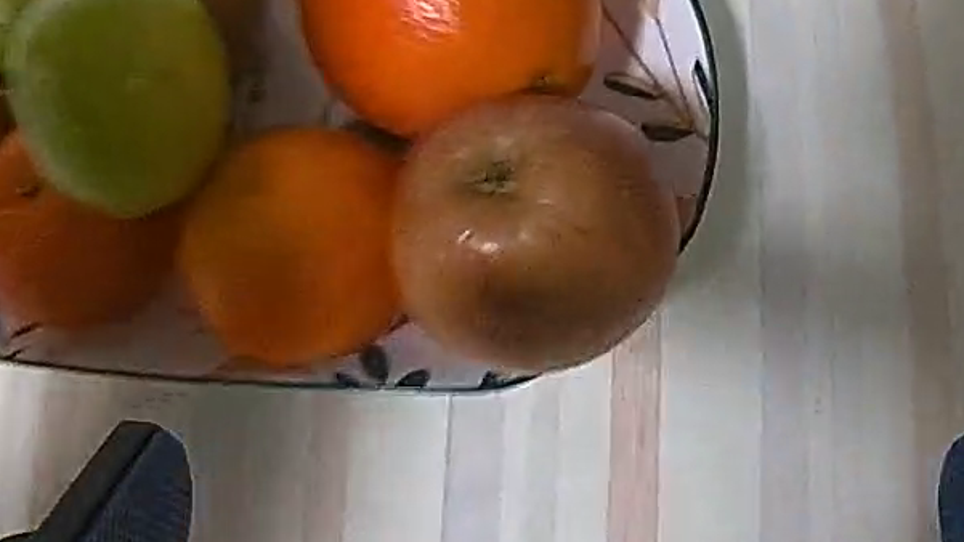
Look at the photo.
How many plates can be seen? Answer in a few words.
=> One plate
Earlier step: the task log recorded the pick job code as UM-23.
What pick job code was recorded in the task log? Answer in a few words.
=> UM-23
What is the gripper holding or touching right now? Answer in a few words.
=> Nothing
What's the camera depth reading for the oval patterned plate seen at (696,50)?
=> about 26.5 cm
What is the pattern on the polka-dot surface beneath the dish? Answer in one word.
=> Striped
